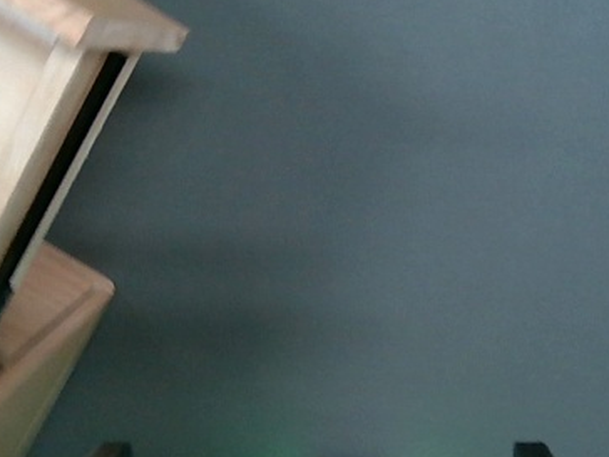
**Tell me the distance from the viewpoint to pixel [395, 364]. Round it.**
Somewhere near 0.65m.

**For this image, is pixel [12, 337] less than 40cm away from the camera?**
Nope.

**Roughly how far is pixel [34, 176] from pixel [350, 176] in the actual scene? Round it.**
Roughly 0.33m.

